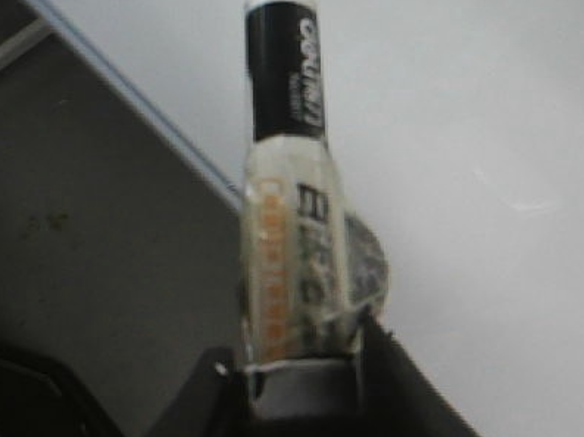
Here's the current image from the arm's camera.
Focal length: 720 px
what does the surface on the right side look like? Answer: a smooth, shiny white surface
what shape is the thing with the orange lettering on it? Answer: a long, thin cylinder
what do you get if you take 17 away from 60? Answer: 60 minus 17 is 43.
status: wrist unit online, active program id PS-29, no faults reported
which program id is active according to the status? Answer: the active program id is PS-29.
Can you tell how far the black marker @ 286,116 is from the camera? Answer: approx. 12.8 cm
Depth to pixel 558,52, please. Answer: approx. 30.4 cm
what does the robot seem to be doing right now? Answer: it seems to be holding a marker in its gripper above a white surface.
